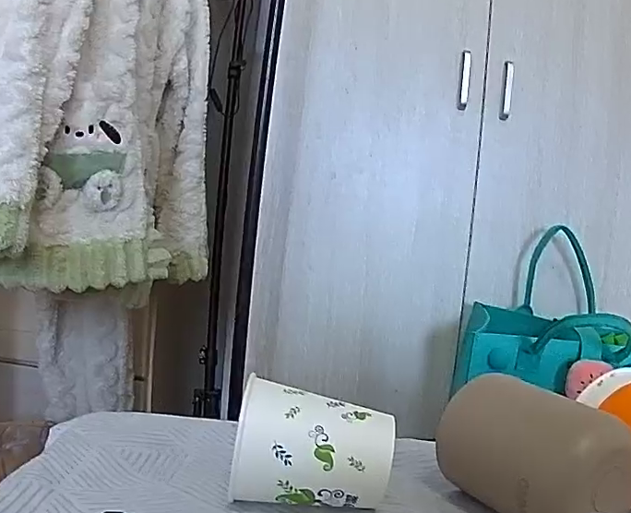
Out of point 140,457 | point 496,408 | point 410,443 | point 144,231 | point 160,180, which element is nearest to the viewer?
point 496,408

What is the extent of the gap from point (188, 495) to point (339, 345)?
0.74 meters

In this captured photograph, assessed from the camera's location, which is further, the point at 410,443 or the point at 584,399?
the point at 410,443

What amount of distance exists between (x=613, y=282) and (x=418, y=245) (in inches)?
13.62

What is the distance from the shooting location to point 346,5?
41.69 inches

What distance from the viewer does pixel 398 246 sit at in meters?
1.08

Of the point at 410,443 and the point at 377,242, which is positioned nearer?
the point at 410,443

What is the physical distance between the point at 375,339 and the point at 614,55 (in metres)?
0.64

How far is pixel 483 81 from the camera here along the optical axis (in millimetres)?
1072

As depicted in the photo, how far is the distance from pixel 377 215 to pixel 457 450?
0.73 m

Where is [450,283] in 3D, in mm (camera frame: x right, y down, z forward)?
(214, 41, 1080)

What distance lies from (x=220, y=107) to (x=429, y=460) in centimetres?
102.8

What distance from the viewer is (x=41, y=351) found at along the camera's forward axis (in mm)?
999

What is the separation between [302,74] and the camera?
1.06m

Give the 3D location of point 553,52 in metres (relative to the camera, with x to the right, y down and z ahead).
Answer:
(0.391, -0.353, 1.073)

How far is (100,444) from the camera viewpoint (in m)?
0.39

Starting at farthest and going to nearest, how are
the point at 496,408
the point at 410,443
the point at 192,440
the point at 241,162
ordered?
the point at 241,162
the point at 410,443
the point at 192,440
the point at 496,408

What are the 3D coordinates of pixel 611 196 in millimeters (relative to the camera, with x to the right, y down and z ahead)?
(493, -112, 1084)

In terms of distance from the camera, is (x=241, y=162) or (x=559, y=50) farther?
(x=241, y=162)

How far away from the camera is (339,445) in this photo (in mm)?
330

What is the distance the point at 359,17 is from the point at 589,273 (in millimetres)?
548

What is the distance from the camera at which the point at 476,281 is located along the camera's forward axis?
1.08 metres

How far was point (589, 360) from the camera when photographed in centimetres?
88.0
